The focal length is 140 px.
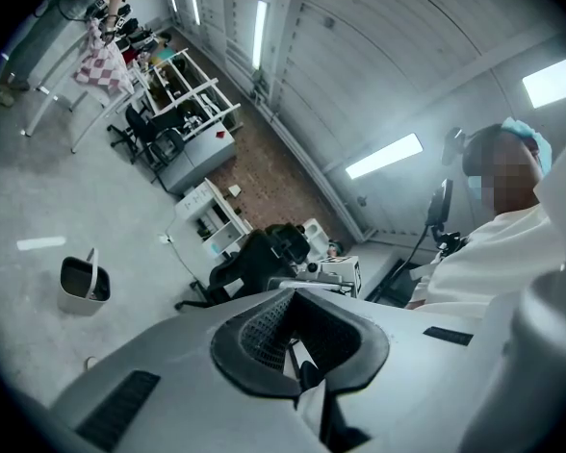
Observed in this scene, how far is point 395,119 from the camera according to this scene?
1219mm

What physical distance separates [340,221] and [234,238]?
8.113 ft

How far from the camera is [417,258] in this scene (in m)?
1.927

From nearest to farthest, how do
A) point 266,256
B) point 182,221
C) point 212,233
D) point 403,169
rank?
point 266,256
point 403,169
point 182,221
point 212,233

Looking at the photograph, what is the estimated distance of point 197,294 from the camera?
1.441 meters

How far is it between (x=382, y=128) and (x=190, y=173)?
318.8 centimetres

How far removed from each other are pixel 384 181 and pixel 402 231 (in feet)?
3.674

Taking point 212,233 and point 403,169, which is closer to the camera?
point 403,169

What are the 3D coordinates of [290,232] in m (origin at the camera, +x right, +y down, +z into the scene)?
(0.057, 0.046, 1.153)

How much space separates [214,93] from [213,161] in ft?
5.925

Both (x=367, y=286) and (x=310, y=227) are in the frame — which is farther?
(x=310, y=227)

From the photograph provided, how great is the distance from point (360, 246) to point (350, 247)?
0.255 metres

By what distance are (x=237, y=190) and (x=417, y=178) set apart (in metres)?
3.123

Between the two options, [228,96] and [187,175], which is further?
[228,96]

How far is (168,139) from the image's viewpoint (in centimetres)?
223.1

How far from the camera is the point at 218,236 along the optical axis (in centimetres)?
265.7

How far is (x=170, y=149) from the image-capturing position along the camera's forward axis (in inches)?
87.51

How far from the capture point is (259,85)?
254.1 cm

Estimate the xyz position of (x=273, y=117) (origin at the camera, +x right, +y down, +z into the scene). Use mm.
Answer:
(-215, -2359, 2695)

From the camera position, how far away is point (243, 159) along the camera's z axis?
305.5cm

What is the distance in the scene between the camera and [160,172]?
2189 mm

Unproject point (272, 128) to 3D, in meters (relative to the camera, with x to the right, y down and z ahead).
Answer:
(-0.262, -2.399, 3.129)

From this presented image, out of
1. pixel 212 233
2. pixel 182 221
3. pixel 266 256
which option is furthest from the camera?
pixel 212 233
